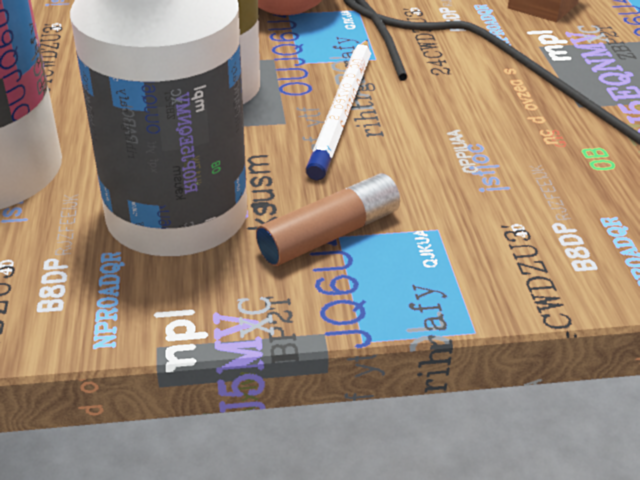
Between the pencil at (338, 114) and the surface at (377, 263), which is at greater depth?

The pencil at (338, 114).

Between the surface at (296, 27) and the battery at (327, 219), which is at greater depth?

The surface at (296, 27).

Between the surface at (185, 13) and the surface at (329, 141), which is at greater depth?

The surface at (329, 141).

